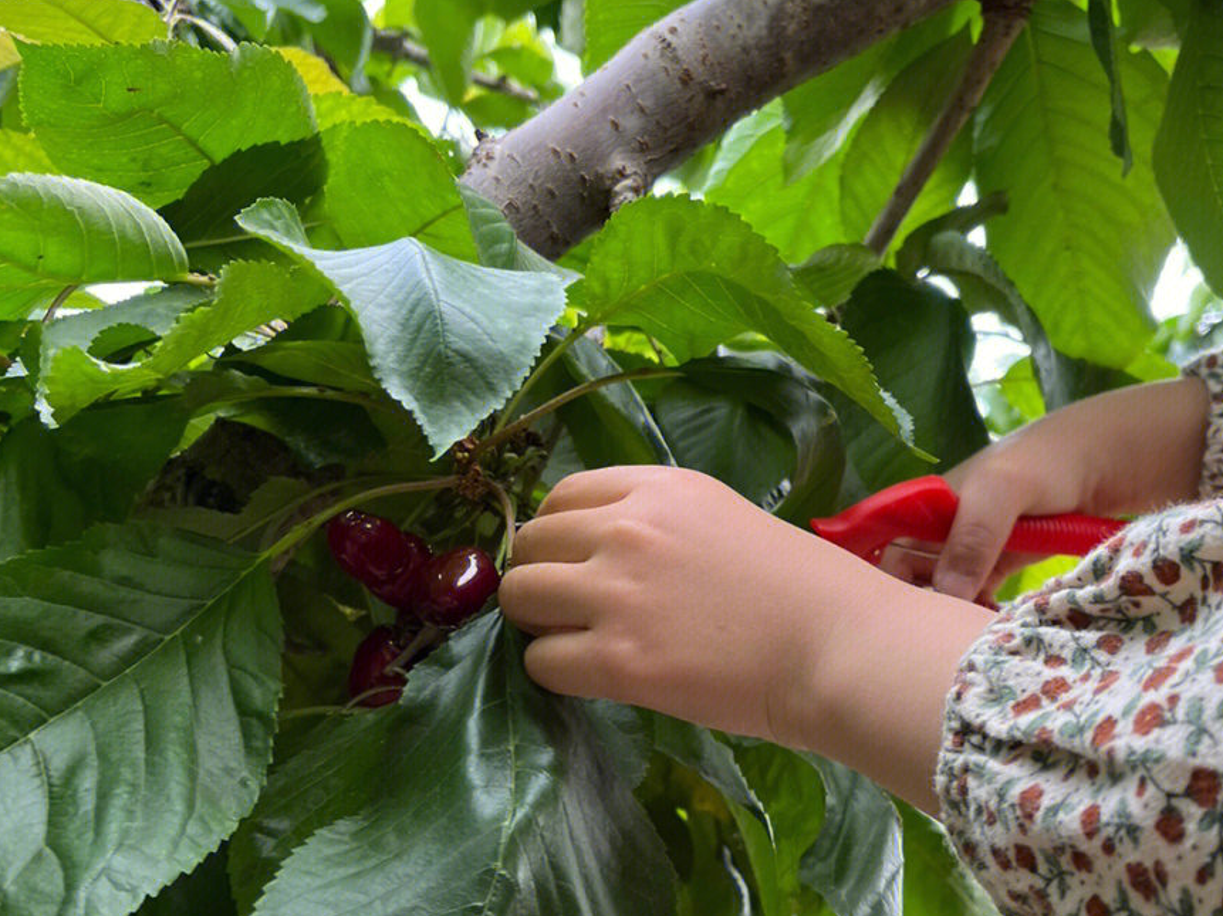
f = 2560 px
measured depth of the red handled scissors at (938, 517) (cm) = 72.4
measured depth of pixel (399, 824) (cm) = 57.3
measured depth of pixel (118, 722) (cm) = 58.0
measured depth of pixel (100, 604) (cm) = 59.2
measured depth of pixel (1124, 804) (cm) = 53.7
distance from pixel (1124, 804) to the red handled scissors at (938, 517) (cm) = 20.1
